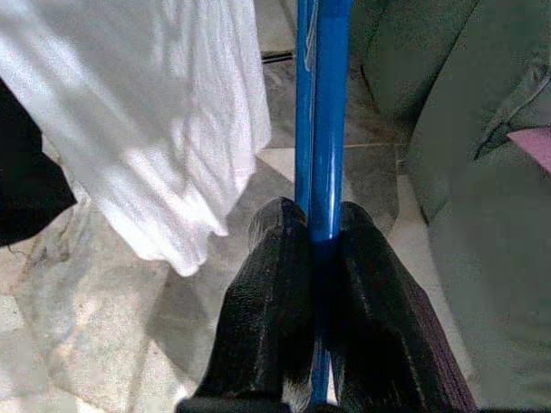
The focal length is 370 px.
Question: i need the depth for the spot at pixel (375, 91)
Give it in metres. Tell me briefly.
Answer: It's 0.837m away.

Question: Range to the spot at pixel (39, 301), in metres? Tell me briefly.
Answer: Its depth is about 0.749m.

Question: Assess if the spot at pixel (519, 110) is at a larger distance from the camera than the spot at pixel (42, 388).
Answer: No

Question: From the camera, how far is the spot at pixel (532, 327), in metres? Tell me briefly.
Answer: The depth is 0.432m.

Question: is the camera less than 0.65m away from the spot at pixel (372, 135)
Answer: No

